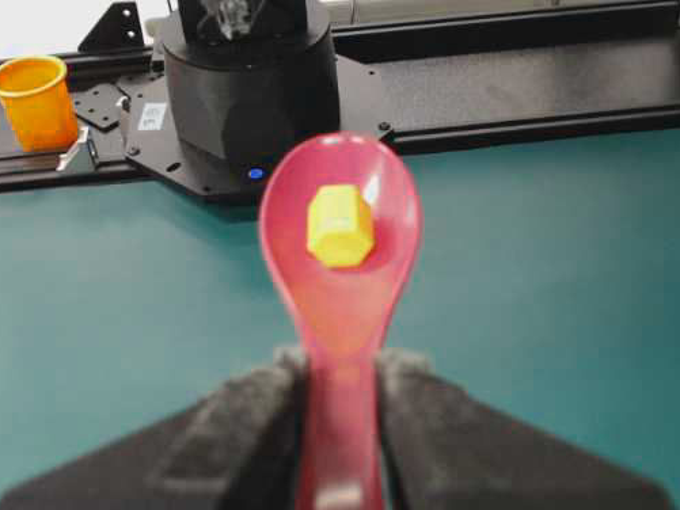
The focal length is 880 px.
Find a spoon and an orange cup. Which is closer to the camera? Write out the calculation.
Spoon: pixel (335, 271), depth ≈ 17.3 cm
Orange cup: pixel (34, 96), depth ≈ 62.8 cm
Depths: 17.3 < 62.8
Closer to the camera: spoon
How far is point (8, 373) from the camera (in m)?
0.51
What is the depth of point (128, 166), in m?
0.63
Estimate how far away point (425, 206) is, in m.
0.60
